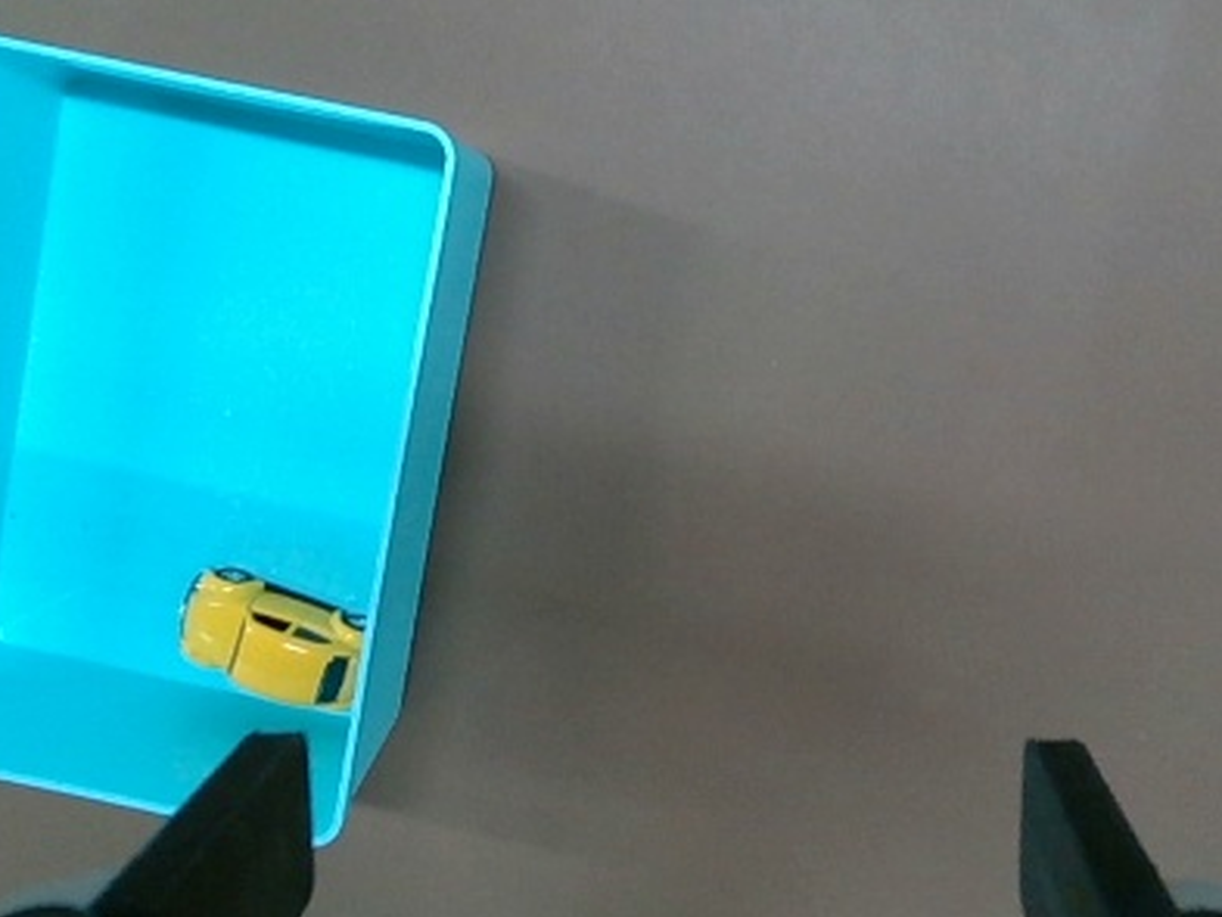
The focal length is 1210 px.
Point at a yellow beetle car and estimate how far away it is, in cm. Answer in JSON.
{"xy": [284, 645], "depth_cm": 58.7}
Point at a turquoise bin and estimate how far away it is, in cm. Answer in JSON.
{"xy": [166, 318], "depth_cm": 61.4}
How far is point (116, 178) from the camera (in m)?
0.609
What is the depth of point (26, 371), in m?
0.619
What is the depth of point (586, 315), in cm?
60.8
